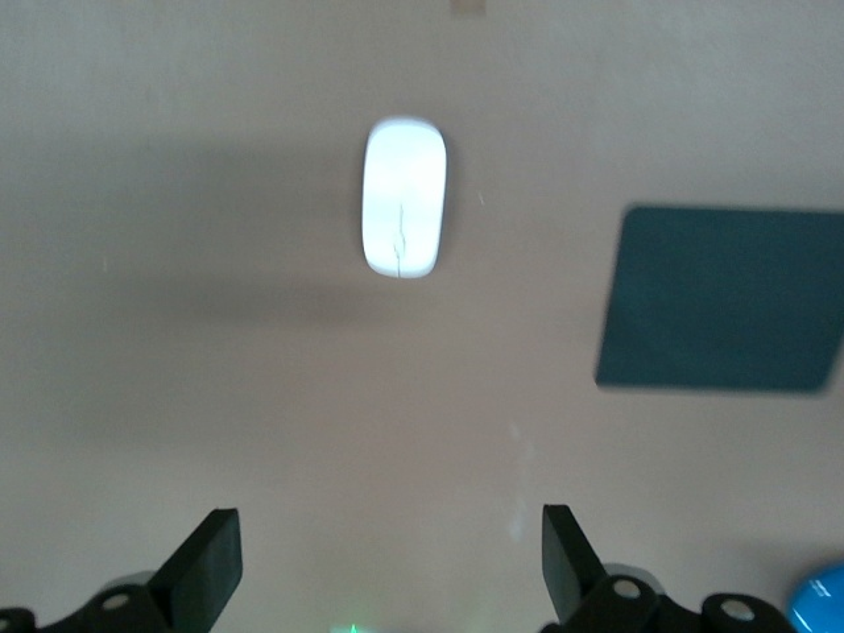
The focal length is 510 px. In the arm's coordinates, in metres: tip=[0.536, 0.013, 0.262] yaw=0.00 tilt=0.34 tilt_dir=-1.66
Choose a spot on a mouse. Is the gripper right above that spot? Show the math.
Mouse: at (404, 218)
Spot straight below the gripper: (422, 266)
Offset right in the image ≈ -0.013 m
Offset up in the image ≈ 0.038 m
Image right, in the arm's axes = (cos(yaw), sin(yaw)) = (cos(0.00), sin(0.00)) = (1.000, 0.000)
Image up, in the arm's axes = (-sin(yaw), cos(yaw)) = (0.000, 1.000)
Move = offset right × image right + offset up × image up = -0.013 × (1.000, 0.000) + 0.038 × (0.000, 1.000) = (-0.013, 0.038) m
Goal = tip + move = (0.536, 0.013) + (-0.013, 0.038) = (0.523, 0.051) m
Length of the move = √((-0.013)² + 0.038²) = 0.040 m
Lined up (within 0.02 m)? 0.040 ≥ 0.02, so no
